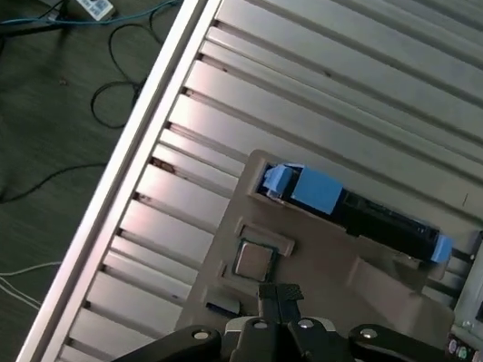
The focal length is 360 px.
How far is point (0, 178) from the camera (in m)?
1.19
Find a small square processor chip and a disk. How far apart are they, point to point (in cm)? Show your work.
Small square processor chip: at (253, 259), depth ≈ 34.9 cm
Disk: at (355, 211), depth ≈ 21.9 cm
Offset across the image ≈ 8.9 cm
Depth offset = 34.9 - 21.9 = 13.0 cm
Straight-line distance = √(offset across the image² + depth offset²) = √(8.9² + 13.0²) = 15.8 cm
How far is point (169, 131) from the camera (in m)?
0.37
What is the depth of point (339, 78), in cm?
38.7
